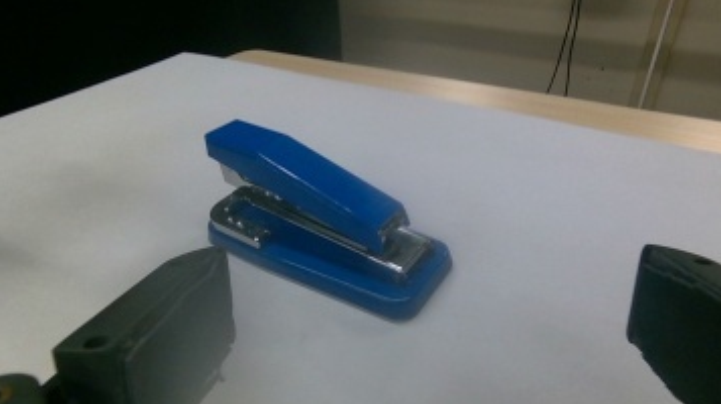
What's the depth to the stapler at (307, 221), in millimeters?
216 millimetres
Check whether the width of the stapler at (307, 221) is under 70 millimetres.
yep
